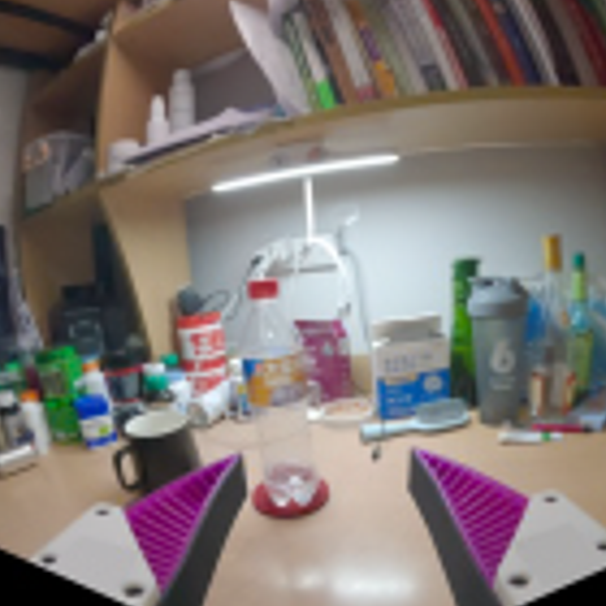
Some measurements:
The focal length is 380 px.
<question>What's the depth of the white box at (409, 370) in this frame? No need to be exact. Answer in a sentence.</question>
<answer>In this image, the depth of the white box at (409, 370) is roughly 0.60 metres.</answer>
<question>What's the depth of the wooden desk at (326, 564) in this frame? No need to be exact. Answer in a sentence.</question>
<answer>In this image, the depth of the wooden desk at (326, 564) is roughly 0.29 metres.</answer>
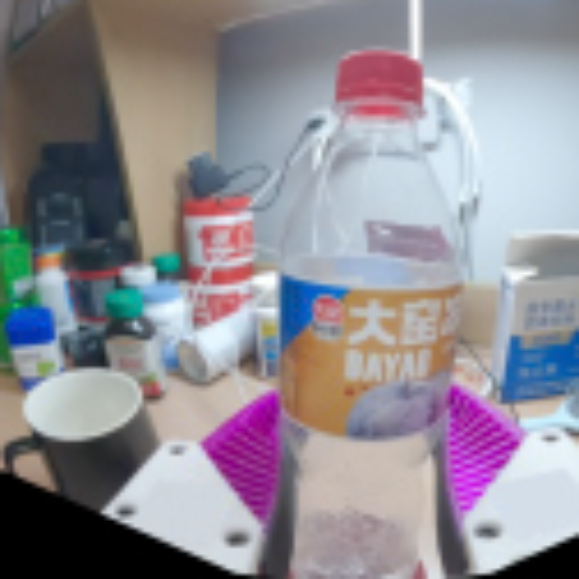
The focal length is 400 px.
<question>What's the depth of the red-and-white can at (218, 245) in this frame? No need to be exact. Answer in a sentence.</question>
<answer>In this image, the depth of the red-and-white can at (218, 245) is roughly 0.54 metres.</answer>
<question>What's the depth of the blue-and-white box at (562, 323) in this frame? No need to be exact. Answer in a sentence.</question>
<answer>In this image, the depth of the blue-and-white box at (562, 323) is roughly 0.31 metres.</answer>
